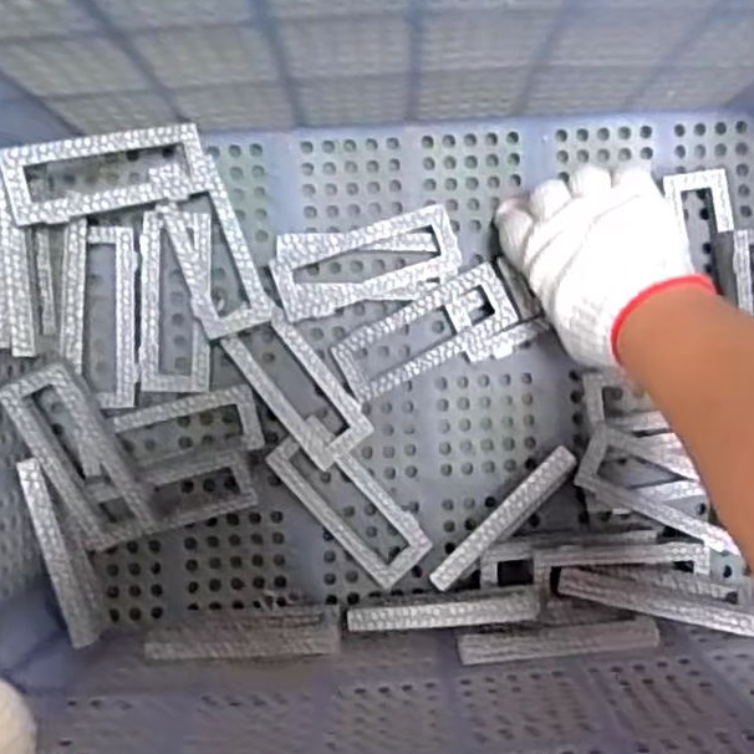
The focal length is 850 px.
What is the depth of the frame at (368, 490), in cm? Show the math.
Endpoints: (288, 437), (412, 570)
Physical size ≈ 11.5 cm
Size in pixels = √((412 − 288)² + (570 − 437)²) = 182 px
Distance = focal length × physical size ÷ size in pixels = 850 × 11.5 ÷ 182 = 53.7 cm
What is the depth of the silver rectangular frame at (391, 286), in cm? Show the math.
Endpoints: (274, 282), (458, 245)
Physical size ≈ 11.6 cm
Size in pixels = √((458 − 274)² + (282 − 245)²) = 188 px
Distance = focal length × physical size ÷ size in pixels = 850 × 11.6 ÷ 188 = 52.4 cm
